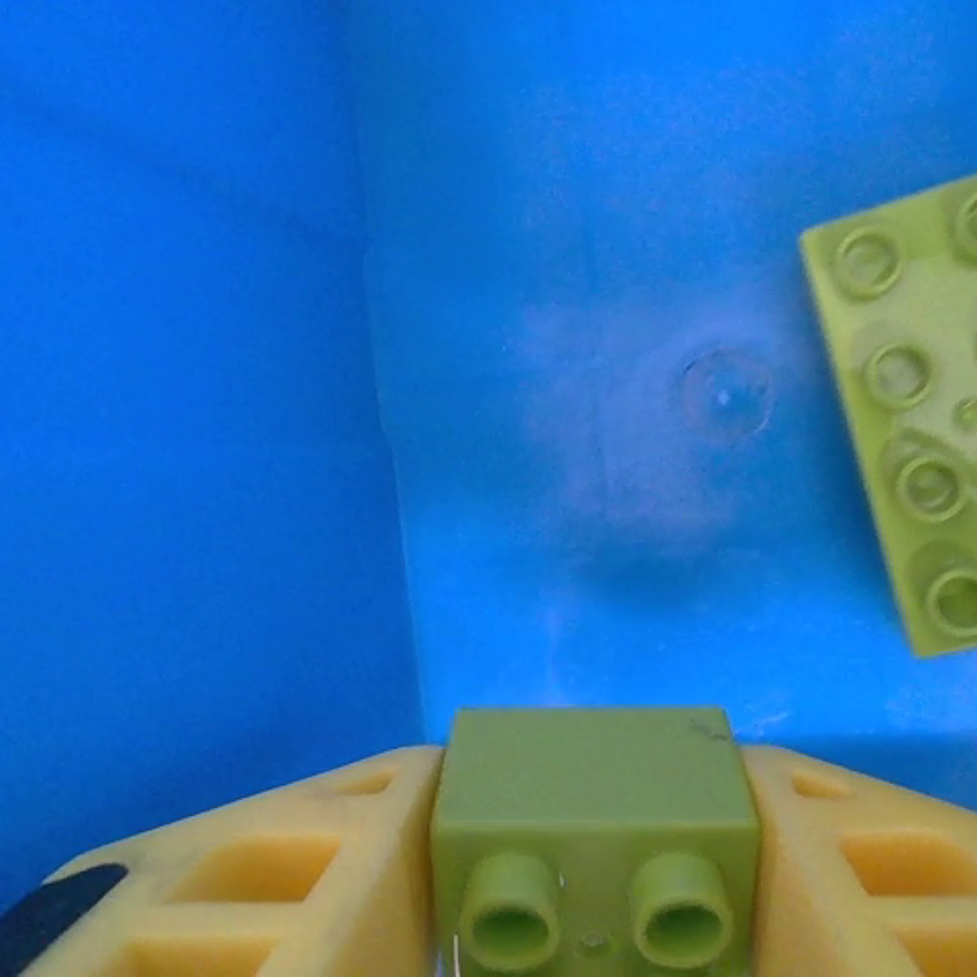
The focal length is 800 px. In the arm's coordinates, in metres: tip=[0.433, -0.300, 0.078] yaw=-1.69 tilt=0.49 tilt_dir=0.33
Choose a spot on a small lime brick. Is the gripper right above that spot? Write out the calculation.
Small lime brick: pixel (589, 813)
Going straight down, the gripper lands at: (588, 790)
Gap right in the picture ≈ 0.004 m
Gap up in the picture ≈ 0.006 m (as if seen from straight overhead; perspective puts the point's pixel below the landing spot)
Picture right, in the arm's axes = (cos(yaw), sin(yaw)) = (cos(-1.69), sin(-1.69)) = (-0.119, -0.993)
Picture up, in the arm's axes = (-sin(yaw), cos(yaw)) = (0.993, -0.119)
Move = gap right × picture right + gap up × picture up = 0.004 × (-0.119, -0.993) + 0.006 × (0.993, -0.119) = (0.005, -0.005) m
Target = tip + move = (0.433, -0.300) + (0.005, -0.005) = (0.438, -0.305) m
Length of the move = √(0.005² + (-0.005)²) = 0.007 m
Lined up (within 0.02 m)? 0.007 < 0.02, so yes
